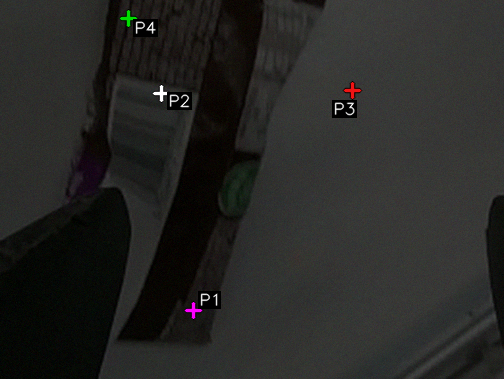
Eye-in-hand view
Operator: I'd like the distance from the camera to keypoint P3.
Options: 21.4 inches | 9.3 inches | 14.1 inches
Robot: 9.3 inches
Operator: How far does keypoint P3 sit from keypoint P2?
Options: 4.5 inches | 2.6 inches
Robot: 2.6 inches
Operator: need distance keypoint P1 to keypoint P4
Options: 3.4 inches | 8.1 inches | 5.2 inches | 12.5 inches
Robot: 3.4 inches
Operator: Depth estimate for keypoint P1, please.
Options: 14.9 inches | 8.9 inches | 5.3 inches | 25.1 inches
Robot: 8.9 inches
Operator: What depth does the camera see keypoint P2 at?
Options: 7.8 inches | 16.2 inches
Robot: 7.8 inches
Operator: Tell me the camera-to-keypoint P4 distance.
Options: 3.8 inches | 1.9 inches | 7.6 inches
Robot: 7.6 inches
